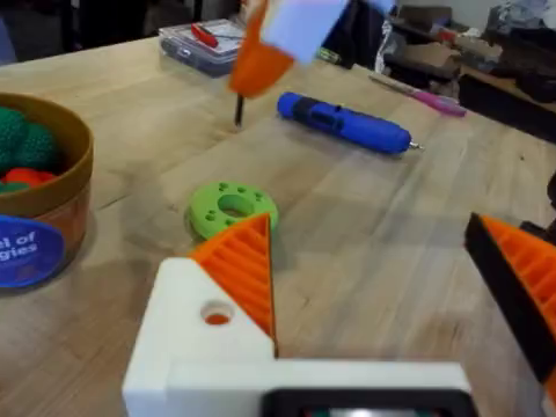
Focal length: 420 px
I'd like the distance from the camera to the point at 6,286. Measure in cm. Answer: Somewhere near 29.8 centimetres.
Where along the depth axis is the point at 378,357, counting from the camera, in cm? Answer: Roughly 34.1 centimetres.
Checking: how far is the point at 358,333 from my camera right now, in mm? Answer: 356 millimetres, roughly.
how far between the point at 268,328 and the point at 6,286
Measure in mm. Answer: 266 millimetres or so.
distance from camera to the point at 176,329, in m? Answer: 0.106 metres, roughly.
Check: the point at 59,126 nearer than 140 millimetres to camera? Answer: no
